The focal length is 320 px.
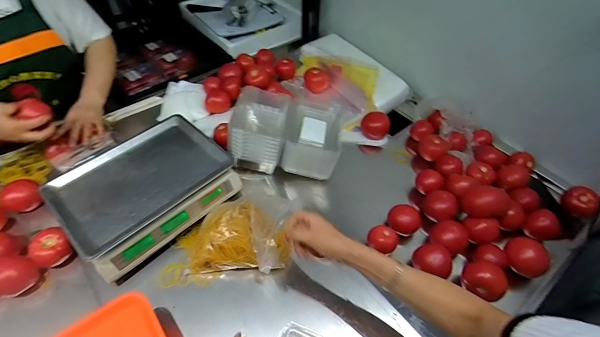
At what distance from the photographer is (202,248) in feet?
2.134

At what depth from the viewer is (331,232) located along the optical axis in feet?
1.718

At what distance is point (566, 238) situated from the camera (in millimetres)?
736

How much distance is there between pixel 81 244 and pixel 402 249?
2.312 ft

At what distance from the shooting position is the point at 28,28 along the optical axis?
76.9 cm

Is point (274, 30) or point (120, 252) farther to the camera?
point (274, 30)

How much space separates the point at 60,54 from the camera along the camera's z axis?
882 mm

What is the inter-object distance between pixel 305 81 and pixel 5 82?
2.579 ft

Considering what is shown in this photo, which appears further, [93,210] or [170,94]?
[170,94]

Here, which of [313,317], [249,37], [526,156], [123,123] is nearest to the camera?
[313,317]

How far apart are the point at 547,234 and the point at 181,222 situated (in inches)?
32.45

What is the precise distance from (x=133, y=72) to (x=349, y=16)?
2.703ft

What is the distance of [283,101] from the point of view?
855mm

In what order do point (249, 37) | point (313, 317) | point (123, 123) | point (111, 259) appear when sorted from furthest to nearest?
point (249, 37) > point (123, 123) > point (313, 317) > point (111, 259)

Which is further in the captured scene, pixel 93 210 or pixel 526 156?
pixel 526 156

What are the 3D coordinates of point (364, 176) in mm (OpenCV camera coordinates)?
(203, 26, 1004)

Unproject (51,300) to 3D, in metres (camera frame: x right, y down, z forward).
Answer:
(-0.511, 0.272, 0.657)

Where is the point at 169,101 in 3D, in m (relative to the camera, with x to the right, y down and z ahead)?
(-0.412, -0.213, 1.010)

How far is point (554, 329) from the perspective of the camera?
0.306 metres

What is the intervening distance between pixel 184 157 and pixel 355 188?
53.6 cm

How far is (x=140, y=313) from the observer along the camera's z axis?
50.6cm

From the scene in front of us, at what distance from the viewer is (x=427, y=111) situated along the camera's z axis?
923 mm

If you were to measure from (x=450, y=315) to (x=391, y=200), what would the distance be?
56.3 centimetres
